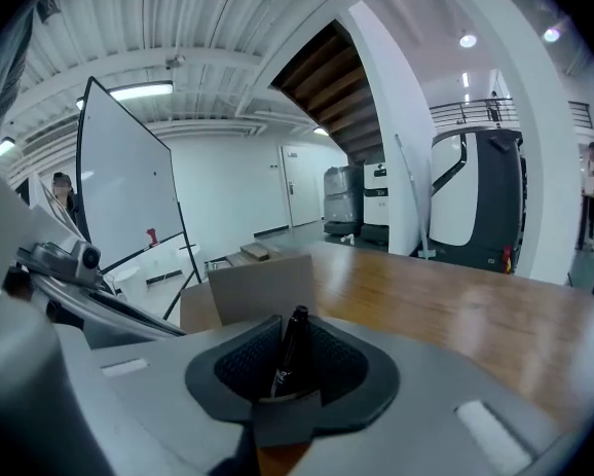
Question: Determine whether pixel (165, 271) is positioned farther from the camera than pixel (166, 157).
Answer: yep

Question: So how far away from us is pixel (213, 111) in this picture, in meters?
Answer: 2.03 meters

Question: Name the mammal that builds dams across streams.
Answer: The beaver

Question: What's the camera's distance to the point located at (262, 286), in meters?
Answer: 0.11 meters

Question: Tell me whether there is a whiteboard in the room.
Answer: Yes, there is a whiteboard on the left.

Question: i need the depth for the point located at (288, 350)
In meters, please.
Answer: 0.10 meters

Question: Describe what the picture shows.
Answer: A wide-angle view of an indoor workspace shows a wooden surface, a whiteboard on the left, a staircase, large black-and-white machines and a dark object between the gripper's parts in the foreground.

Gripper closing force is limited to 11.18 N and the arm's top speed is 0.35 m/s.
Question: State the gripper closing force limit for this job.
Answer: 11.18 N

